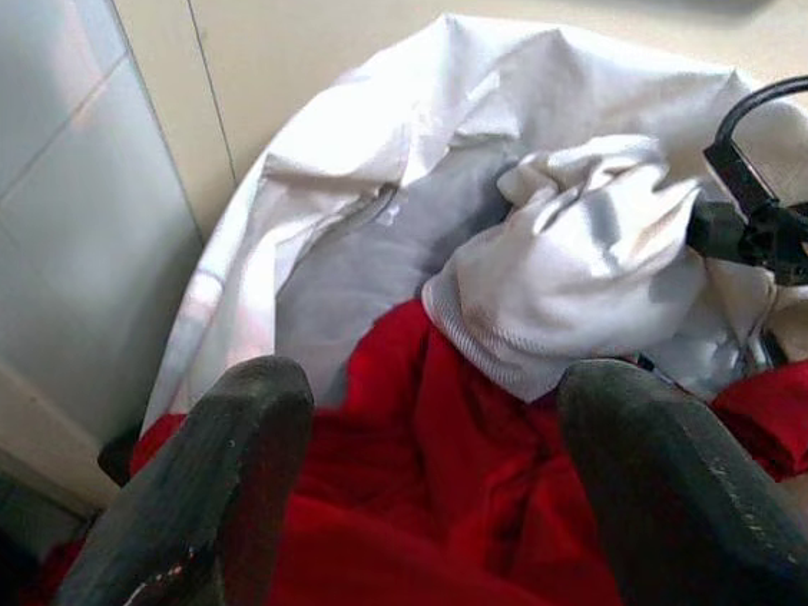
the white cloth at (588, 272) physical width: 0.147 metres
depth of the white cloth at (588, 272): 0.286 metres
